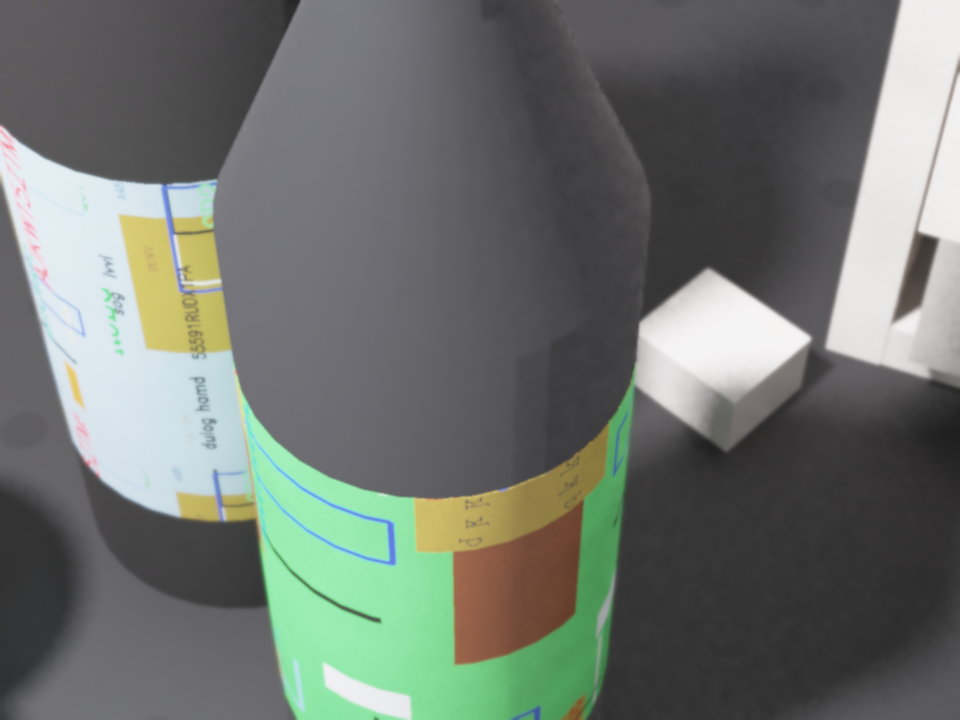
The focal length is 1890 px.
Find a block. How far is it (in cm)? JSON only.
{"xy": [719, 359], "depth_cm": 51.9}
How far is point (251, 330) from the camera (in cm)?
31.9
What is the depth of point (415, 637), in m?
0.37
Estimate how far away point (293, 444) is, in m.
0.33
